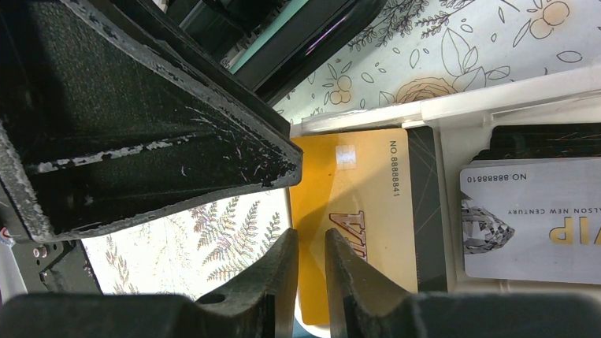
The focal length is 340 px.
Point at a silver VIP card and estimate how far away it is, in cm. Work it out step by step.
Position in the image: (551, 212)
Opposite edges: (551, 159), (551, 280)
Span in the image = 280 - 159 = 121 px
True span ≈ 5.5 cm
Depth = focal length × true span / span in the image = 340 × 5.5 / 121 = 15.5 cm
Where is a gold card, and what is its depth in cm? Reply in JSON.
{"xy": [352, 193], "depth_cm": 15.1}
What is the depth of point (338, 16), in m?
0.144
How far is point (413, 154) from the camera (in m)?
0.149
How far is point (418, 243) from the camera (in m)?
0.154
